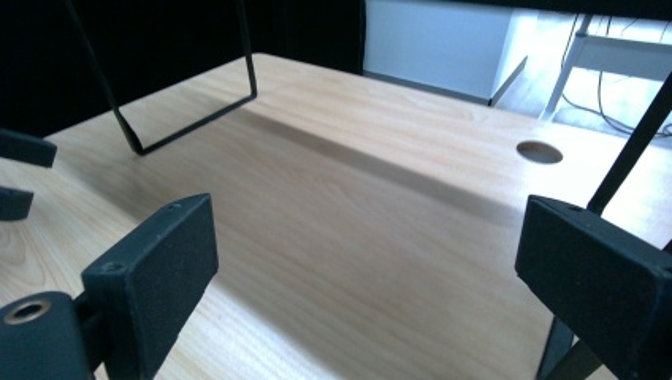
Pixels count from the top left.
what is distance of point (316, 247) to the camera
Roughly is fine.
=> About 282 mm.
Quick one: depth of point (284, 282)? Roughly is fine.
=> About 257 mm.
Give the 3D distance separating point (230, 342) and point (316, 247). Roughly is fine.
=> About 95 mm.
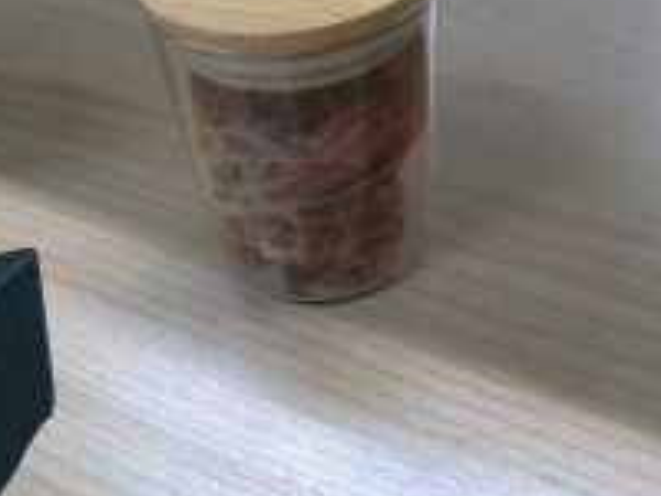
what is distance of point (656, 28) to the camera
Roughly is fine.
=> About 252 mm.
Quick one: depth of point (371, 279)? Roughly is fine.
=> About 181 mm.
Give the 3D distance separating point (371, 279) and point (656, 28). Roughly is fine.
=> About 151 mm.
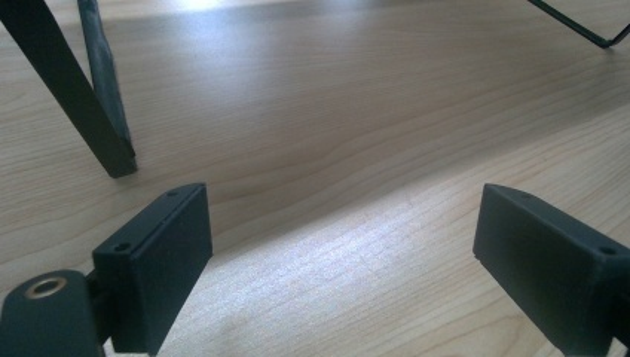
what is distance of point (225, 179) to the camera
Roughly is fine.
=> About 150 mm.
Quick one: depth of point (584, 338)? Roughly is fine.
=> About 62 mm.
Give the 3D distance separating point (605, 165) and point (225, 36). Roughly is fine.
=> About 251 mm.
